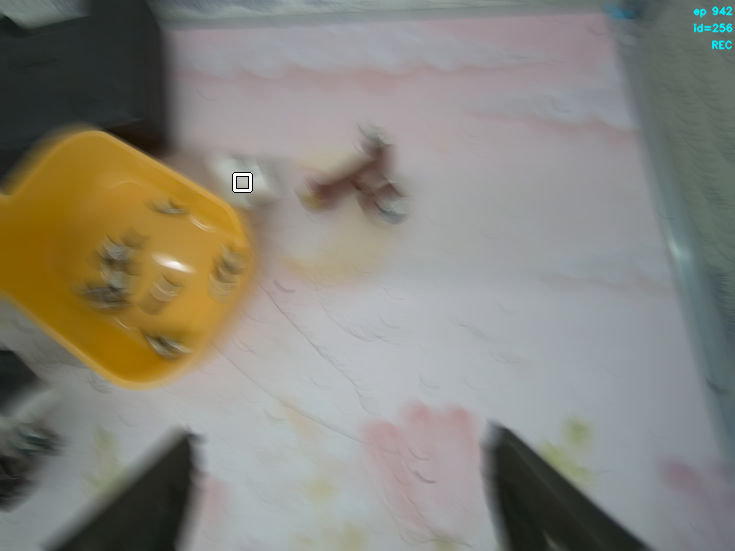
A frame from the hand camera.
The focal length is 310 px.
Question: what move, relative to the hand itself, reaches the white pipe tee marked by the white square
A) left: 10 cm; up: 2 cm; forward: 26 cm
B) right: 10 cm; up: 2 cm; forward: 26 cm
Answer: A)

